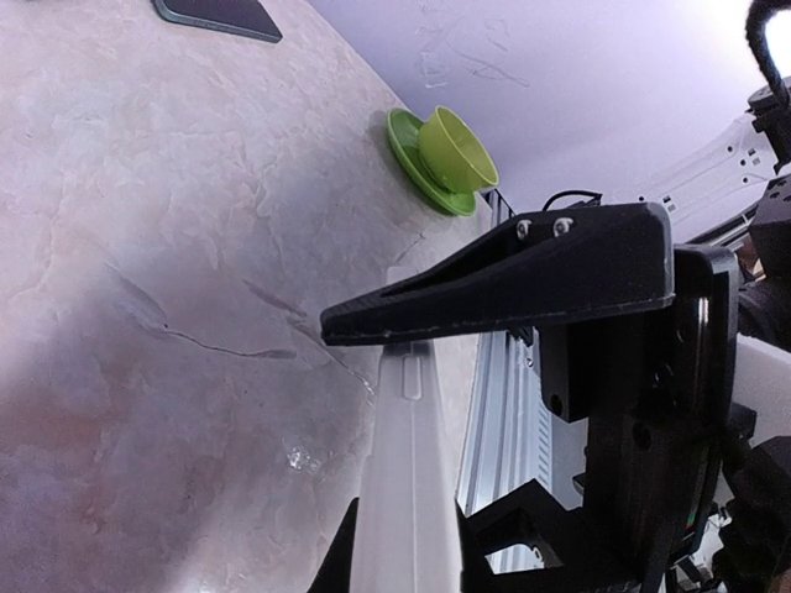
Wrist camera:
To line the gripper up with the black phone, it should move 14.2 cm to the left and 17.3 cm up.
Only counting the approach direction, the black phone is forward of the fingertip plane by 34.1 cm.
